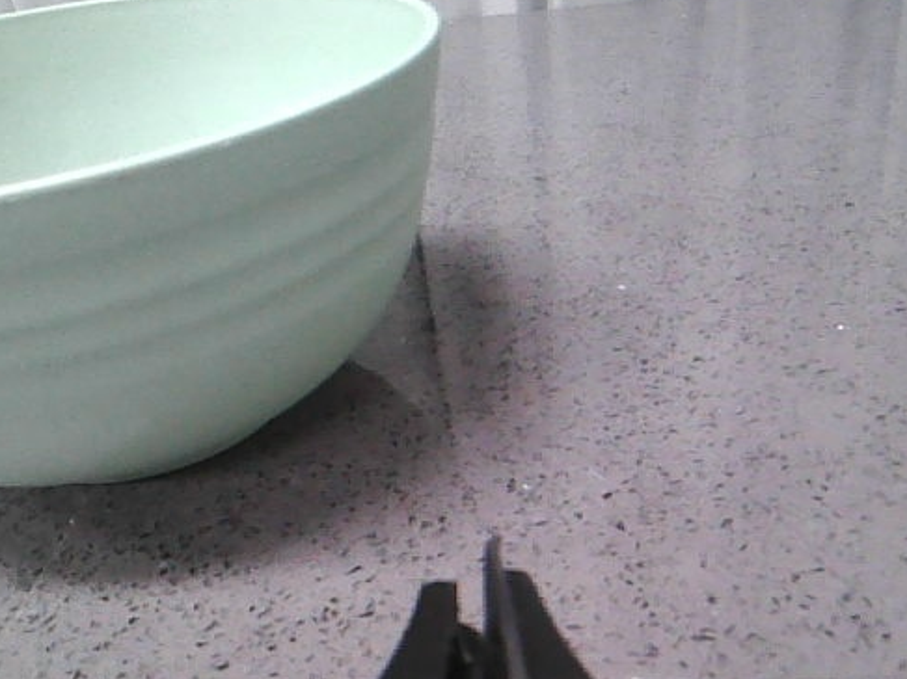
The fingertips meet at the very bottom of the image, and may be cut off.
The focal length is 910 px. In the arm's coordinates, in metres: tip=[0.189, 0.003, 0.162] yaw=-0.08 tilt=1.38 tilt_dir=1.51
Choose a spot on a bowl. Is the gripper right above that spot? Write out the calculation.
Bowl: pixel (146, 203)
Where the gripper would land: below the picture
Error right in the picture ≈ -0.052 m
Error up in the picture ≈ 0.069 m
Picture right, in the arm's axes = (cos(yaw), sin(yaw)) = (cos(-0.08), sin(-0.08)) = (0.997, -0.080)
Picture up, in the arm's axes = (-sin(yaw), cos(yaw)) = (0.080, 0.997)
Move = error right × picture right + error up × picture up = -0.052 × (0.997, -0.080) + 0.069 × (0.080, 0.997) = (-0.046, 0.073) m
New position = tip + move = (0.189, 0.003) + (-0.046, 0.073) = (0.143, 0.076) m
Length of the move = √((-0.046)² + 0.073²) = 0.086 m
Lined up (within 0.02 m)? 0.086 ≥ 0.02, so no
